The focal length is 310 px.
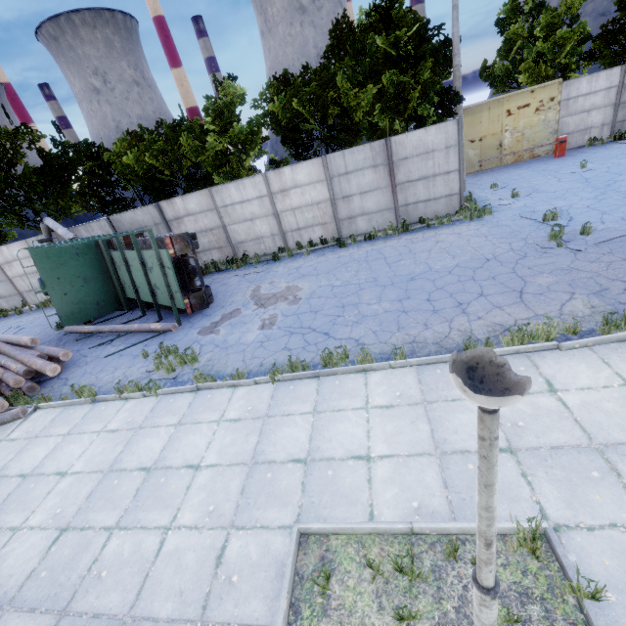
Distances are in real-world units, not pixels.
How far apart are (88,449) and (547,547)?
26.3 feet

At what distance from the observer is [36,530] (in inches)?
206

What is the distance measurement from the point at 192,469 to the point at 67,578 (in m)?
1.99

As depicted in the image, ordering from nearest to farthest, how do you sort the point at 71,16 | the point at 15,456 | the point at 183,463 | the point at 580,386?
the point at 580,386 < the point at 183,463 < the point at 15,456 < the point at 71,16

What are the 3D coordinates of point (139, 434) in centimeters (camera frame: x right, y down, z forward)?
(-369, 259, 664)

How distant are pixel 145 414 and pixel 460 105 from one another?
1853cm

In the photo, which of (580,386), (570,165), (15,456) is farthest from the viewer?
(570,165)

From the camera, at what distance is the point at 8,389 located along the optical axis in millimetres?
9328

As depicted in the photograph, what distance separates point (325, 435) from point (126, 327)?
358 inches

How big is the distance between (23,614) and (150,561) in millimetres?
1683

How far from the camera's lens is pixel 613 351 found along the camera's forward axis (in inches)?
213

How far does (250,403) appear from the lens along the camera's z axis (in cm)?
661

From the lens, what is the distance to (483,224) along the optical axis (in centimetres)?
1216

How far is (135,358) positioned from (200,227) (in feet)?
27.2

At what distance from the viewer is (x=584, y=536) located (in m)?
3.39

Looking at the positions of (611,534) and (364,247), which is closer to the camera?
(611,534)

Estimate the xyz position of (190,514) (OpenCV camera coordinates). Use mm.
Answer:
(-1875, 3070, 4781)

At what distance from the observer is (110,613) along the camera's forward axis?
12.8ft

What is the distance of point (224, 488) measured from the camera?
5012mm

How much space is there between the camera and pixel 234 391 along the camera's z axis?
23.3 ft

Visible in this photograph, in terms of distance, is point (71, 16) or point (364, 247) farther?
point (71, 16)

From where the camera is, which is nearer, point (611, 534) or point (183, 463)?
point (611, 534)

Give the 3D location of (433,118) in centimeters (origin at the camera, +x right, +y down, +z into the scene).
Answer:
(539, -866, 1395)
